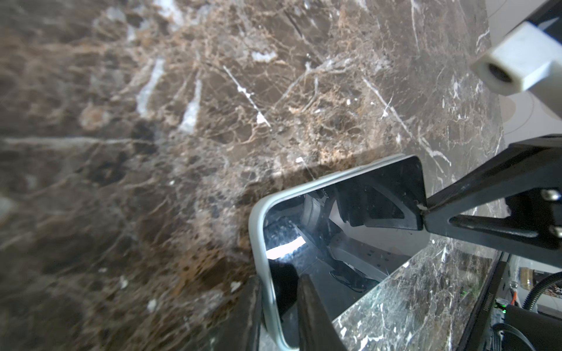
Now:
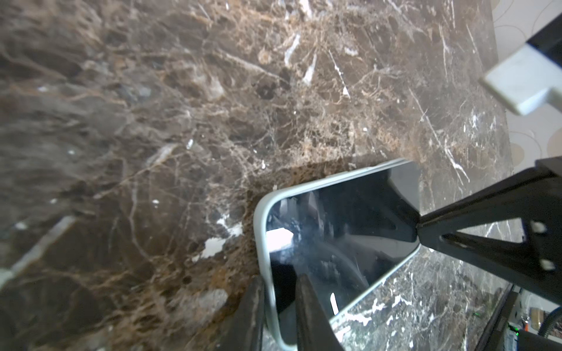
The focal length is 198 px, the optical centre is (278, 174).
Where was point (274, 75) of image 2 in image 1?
[122, 139]
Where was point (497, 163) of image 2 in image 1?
[484, 129]
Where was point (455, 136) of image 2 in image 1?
[431, 118]
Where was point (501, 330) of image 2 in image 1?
[488, 309]
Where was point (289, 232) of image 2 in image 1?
out of view
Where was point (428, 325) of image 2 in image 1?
[405, 346]
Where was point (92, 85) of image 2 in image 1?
out of view
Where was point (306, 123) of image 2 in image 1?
[196, 190]
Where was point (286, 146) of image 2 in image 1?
[163, 237]
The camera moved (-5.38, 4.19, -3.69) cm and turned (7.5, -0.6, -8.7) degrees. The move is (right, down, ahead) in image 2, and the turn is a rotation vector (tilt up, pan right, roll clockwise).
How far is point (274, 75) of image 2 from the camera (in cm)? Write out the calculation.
Same point in image 1: (122, 139)
Lens distortion: small, but non-square pixels can throw off triangulation
Estimated depth ≈ 11.3 cm
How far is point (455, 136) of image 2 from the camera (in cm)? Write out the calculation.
Same point in image 1: (431, 118)
Lens distortion: small
Without the rotation = (431, 118) rotated by (-7.5, 0.6, 8.7) degrees = (436, 168)
Shift in y = 168 - 136 = 32 px
Pixels from centre = 168 - 174 = -6 px
Depth = (focal length × move down - pixels from centre × move ahead) / shift = (198 × 4.19 - (-6) × (-3.69)) / 32 = (829.62 - 22.14) / 32 = 807.48 / 32 = 25.2 cm
